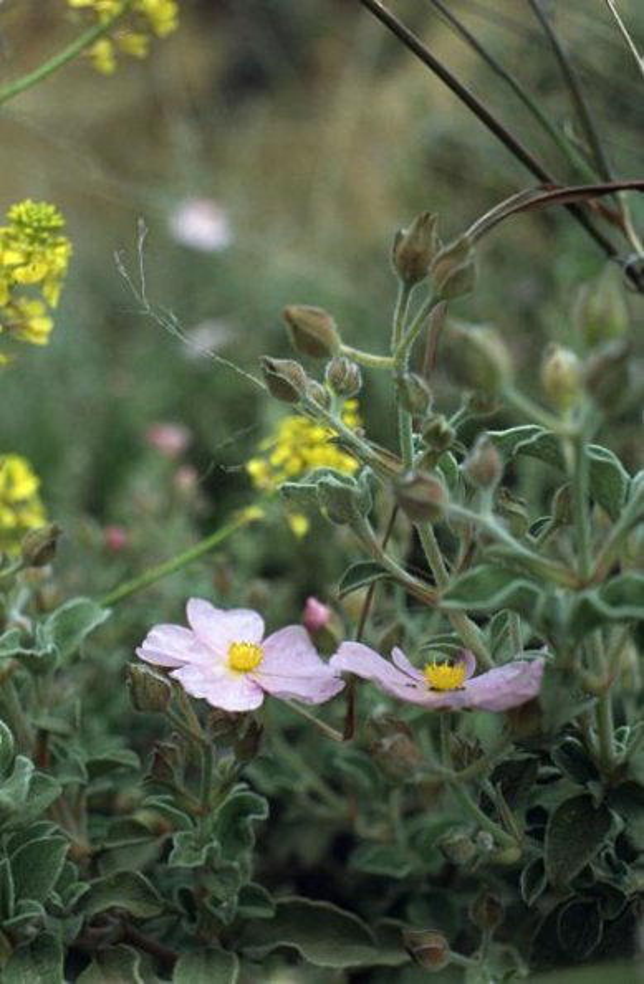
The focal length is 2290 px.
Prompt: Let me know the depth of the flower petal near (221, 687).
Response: Roughly 46.1 cm.

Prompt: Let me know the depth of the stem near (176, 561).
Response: Roughly 54.6 cm.

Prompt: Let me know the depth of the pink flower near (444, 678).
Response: Roughly 45.5 cm.

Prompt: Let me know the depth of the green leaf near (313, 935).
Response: Roughly 49.8 cm.

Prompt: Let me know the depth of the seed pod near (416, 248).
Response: Roughly 44.5 cm.

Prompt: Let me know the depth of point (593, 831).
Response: Roughly 44.8 cm.

